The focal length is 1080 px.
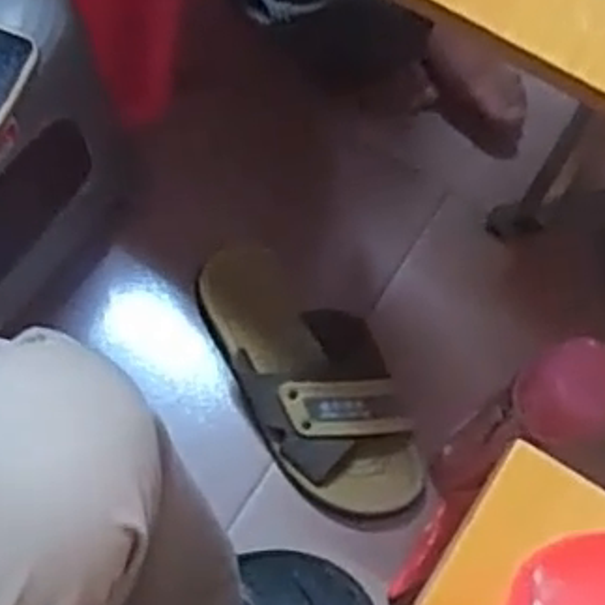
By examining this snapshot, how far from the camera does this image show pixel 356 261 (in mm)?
1012

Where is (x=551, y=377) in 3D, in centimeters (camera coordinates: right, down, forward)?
(15.2, 4.7, 68.0)

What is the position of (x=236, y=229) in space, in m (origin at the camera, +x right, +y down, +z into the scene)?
(-0.063, -0.068, 1.019)

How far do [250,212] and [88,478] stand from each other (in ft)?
2.132

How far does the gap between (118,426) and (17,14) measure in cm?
39.5

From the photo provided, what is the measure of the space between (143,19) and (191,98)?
21.9 cm

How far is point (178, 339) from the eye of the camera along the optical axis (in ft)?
3.063

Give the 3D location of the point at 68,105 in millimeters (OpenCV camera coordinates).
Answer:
(-163, -136, 744)

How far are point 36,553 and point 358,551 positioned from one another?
53.5 centimetres

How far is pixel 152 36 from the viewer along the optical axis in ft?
2.701

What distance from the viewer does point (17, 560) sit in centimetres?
38.3

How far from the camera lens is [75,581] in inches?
15.65

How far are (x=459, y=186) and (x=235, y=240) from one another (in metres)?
0.215

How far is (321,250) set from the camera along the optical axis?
1.019 meters

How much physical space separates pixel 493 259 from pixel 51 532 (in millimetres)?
680

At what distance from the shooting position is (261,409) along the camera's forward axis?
0.898m

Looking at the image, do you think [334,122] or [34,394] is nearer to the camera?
[34,394]

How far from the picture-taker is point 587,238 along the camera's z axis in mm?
994

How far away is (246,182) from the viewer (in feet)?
3.370
